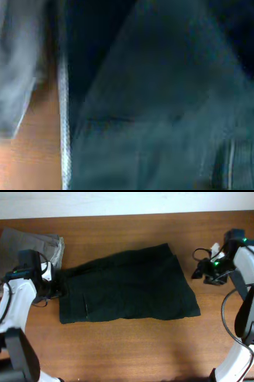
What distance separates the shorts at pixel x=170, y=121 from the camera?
Maybe 18.3 centimeters.

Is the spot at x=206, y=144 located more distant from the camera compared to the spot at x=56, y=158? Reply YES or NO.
YES.

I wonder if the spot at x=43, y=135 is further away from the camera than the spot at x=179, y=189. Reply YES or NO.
NO.

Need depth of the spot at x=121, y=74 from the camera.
About 16.7 centimeters.

